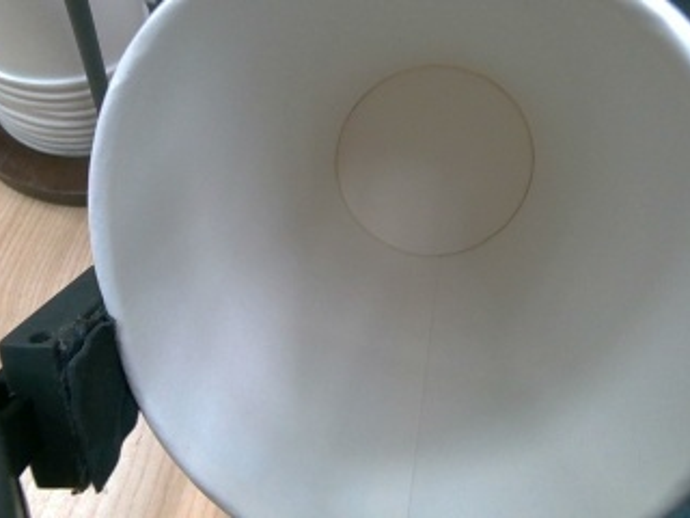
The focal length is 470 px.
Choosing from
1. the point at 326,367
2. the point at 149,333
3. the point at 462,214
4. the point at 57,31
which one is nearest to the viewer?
the point at 149,333

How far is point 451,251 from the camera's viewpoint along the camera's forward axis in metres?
0.127

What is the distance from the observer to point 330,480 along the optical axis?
0.080 meters

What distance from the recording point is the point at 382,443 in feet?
0.288

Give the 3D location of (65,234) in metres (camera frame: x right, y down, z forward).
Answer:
(-0.127, -0.011, 0.206)

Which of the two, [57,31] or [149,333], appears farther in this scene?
[57,31]

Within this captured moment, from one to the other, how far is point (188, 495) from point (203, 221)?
0.135m

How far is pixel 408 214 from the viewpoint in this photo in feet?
0.413

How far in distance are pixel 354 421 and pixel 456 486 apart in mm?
21

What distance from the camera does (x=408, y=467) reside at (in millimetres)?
84

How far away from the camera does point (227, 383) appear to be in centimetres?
8.4

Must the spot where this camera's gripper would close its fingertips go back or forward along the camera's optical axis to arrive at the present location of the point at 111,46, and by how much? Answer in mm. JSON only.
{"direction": "forward", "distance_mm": 62}

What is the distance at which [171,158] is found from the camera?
0.077 meters

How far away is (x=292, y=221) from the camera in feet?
0.358

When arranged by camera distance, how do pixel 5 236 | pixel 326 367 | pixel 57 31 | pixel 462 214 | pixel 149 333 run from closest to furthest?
pixel 149 333, pixel 326 367, pixel 462 214, pixel 57 31, pixel 5 236

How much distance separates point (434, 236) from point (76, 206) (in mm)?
172

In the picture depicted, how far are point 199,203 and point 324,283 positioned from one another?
3.8cm

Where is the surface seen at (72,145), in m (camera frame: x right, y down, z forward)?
(-0.122, -0.050, 0.202)

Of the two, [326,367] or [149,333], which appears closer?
[149,333]

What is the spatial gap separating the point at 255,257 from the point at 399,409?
0.141 ft

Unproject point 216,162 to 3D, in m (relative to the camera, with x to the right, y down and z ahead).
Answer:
(-0.024, -0.018, 0.087)

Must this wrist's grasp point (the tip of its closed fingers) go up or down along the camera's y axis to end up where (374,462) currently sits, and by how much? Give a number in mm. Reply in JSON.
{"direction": "down", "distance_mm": 29}

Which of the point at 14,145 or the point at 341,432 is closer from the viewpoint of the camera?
the point at 341,432

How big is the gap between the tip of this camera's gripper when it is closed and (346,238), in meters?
0.016

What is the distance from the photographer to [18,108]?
0.599ft

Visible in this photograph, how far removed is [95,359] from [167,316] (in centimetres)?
1.5

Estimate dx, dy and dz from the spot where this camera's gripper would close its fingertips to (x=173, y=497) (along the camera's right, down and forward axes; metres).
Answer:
(-0.069, 0.083, 0.060)
